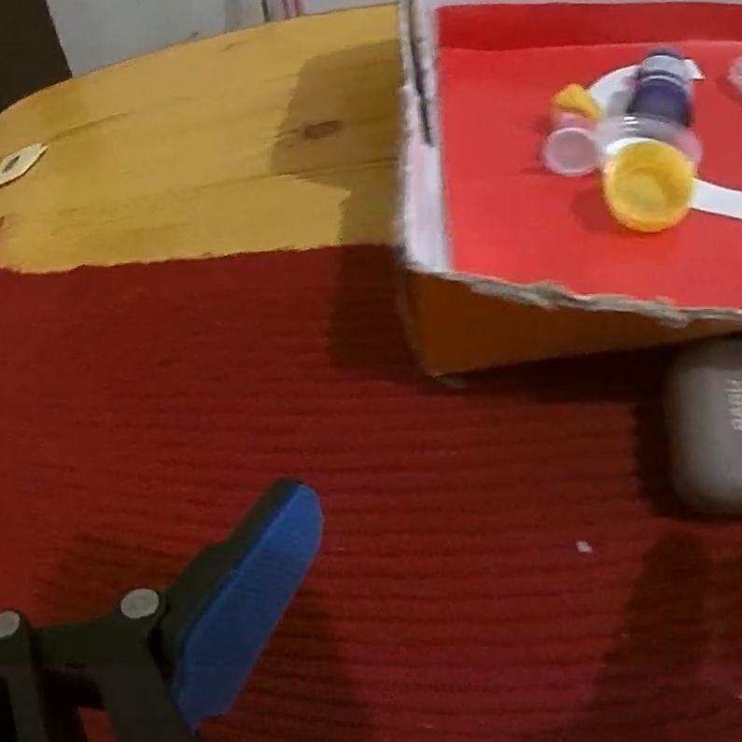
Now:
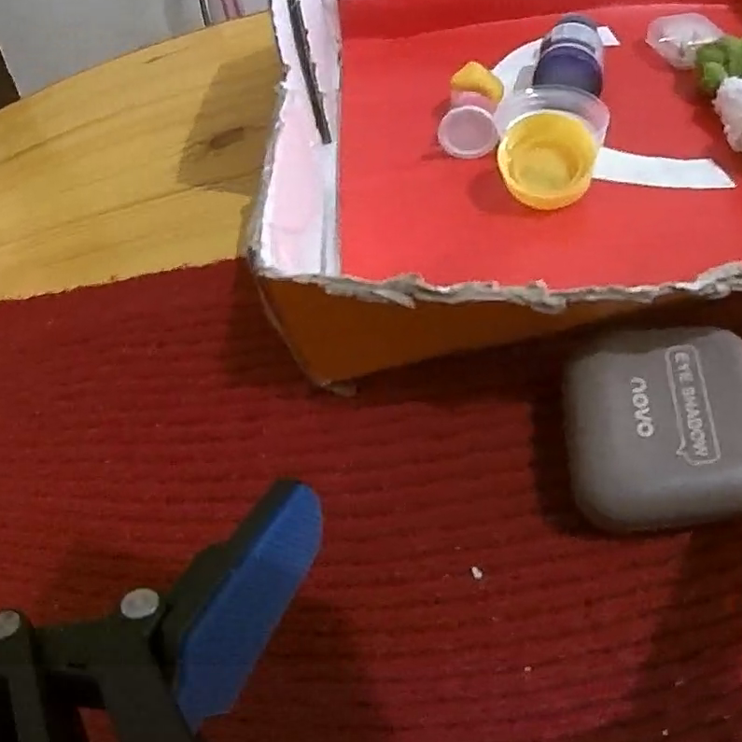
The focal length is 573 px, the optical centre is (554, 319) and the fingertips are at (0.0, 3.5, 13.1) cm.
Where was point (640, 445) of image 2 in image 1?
[737, 438]
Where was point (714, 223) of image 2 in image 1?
out of view
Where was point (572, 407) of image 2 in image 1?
[674, 405]
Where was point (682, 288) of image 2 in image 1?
out of view
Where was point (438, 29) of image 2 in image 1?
[534, 47]
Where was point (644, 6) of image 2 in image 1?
[727, 42]
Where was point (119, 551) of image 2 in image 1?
[210, 518]
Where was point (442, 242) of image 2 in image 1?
[549, 252]
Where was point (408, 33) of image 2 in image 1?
[505, 48]
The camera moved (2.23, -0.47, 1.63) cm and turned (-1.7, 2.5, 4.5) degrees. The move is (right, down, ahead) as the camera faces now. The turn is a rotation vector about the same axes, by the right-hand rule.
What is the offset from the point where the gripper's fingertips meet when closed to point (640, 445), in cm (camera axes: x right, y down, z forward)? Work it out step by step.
Same point in image 1: (737, 438)
Lens distortion: too large to triangulate
Depth ≈ 11.9 cm
Right of the camera = (x − centre x) × depth ÷ focal length = (640 − 554) × 11.9 ÷ 573 = 1.8 cm
Down from the camera = (y − centre y) × depth ÷ focal length = (445 − 319) × 11.9 ÷ 573 = 2.6 cm
From the fingertips = (right, down, depth) − fingertips = (1.8, 2.6, 11.9) − (0.0, 3.5, 13.1) = (1.8, -0.9, -1.2) cm
Is that point where the fingertips would close? maybe
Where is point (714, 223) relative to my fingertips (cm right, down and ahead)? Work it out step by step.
Same point in image 1: out of view, so can't triangulate
Depth ≈ 17.7 cm
Right of the camera ≈ 5.1 cm
Down from the camera ≈ -3.1 cm
From the fingertips = (right, down, depth) − fingertips = (5.1, -3.1, 17.7) − (0.0, 3.5, 13.1) = (5.1, -6.6, 4.6) cm
Is that point where the fingertips would close? no
